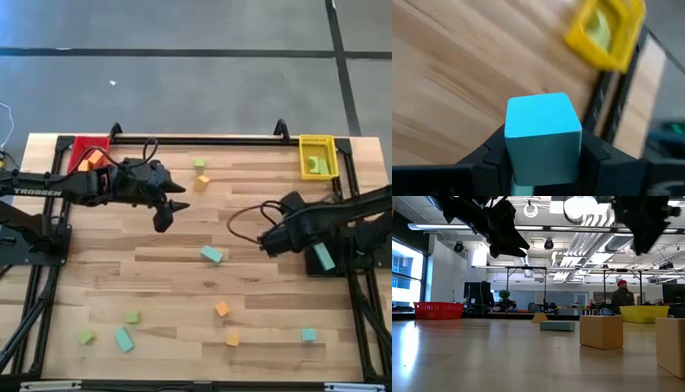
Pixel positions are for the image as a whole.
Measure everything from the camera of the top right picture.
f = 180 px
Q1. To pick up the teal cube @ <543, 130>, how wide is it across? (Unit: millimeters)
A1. 31 millimeters

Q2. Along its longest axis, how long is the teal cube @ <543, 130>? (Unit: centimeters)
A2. 4.6 centimeters

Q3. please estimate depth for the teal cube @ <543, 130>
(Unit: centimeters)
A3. 7.2 centimeters

